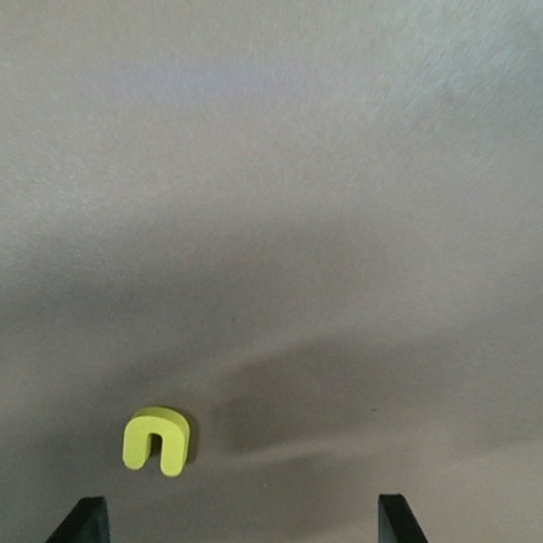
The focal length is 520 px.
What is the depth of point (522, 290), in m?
0.17
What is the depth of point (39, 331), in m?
0.19
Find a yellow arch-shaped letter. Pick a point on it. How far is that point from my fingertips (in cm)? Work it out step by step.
Where the fingertips would meet: at (243, 507), depth ~ 16.4 cm
Yellow arch-shaped letter: at (152, 421), depth ~ 19.1 cm
Ahead = object depth - fingertip depth = 19.1 - 16.4 = 2.7 cm
Right of the fingertips ~ -3.6 cm
Down from the fingertips ~ -2.2 cm
Distance = sqrt(ahead**2 + right**2 + down**2) = sqrt(2.7**2 + (-3.6)**2 + (-2.2)**2) = 5.0 cm
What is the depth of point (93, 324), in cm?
18.9
